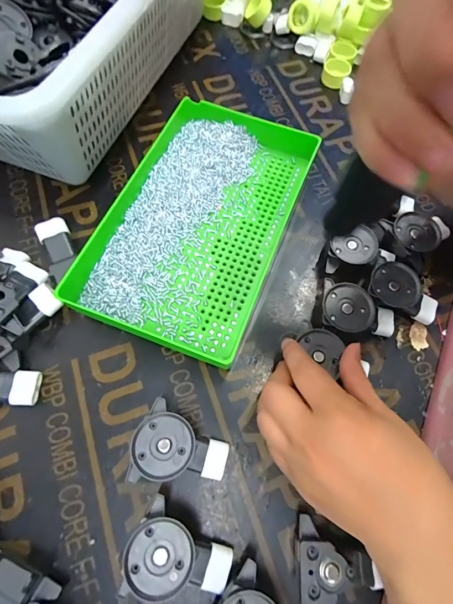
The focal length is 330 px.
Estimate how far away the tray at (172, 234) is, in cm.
30.6
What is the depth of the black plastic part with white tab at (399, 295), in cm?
29.0
